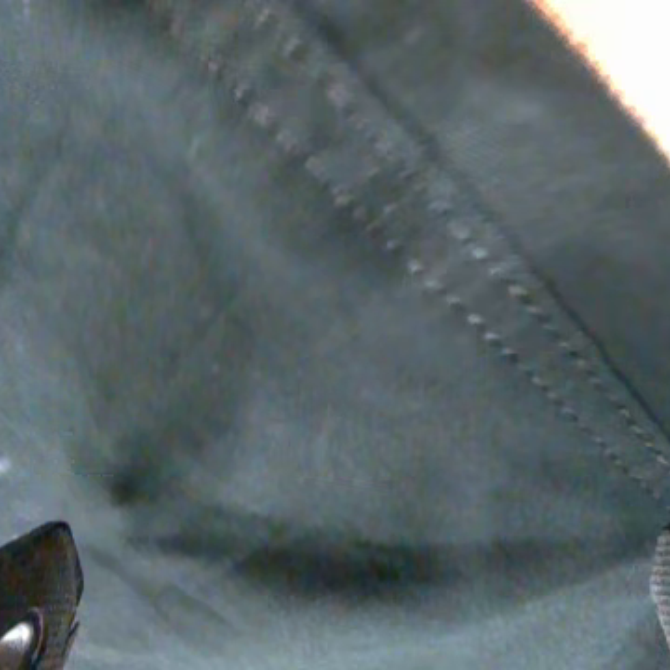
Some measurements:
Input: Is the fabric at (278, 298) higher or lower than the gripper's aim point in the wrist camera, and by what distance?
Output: up: 4.0 centimeters
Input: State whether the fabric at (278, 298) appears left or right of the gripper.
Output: left
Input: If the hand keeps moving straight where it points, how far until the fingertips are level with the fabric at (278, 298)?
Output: 0.7 centimeters
